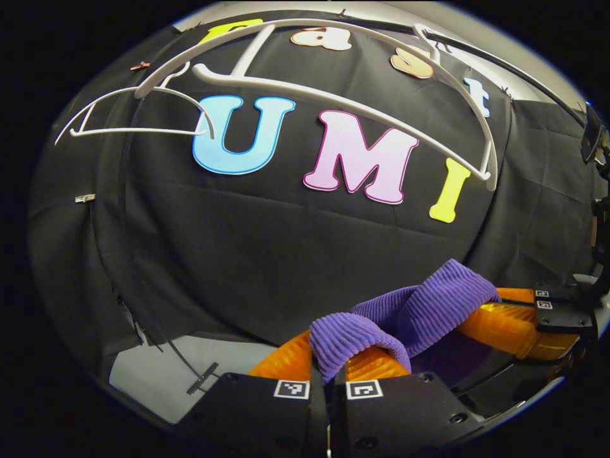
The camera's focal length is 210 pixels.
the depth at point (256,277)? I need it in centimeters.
around 61.9 centimeters

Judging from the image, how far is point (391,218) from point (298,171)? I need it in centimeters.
around 30.8 centimeters

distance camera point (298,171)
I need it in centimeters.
around 54.2 centimeters

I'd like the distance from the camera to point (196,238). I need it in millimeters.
around 588 millimeters

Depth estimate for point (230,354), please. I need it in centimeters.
around 67.7 centimeters

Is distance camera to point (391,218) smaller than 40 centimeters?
no

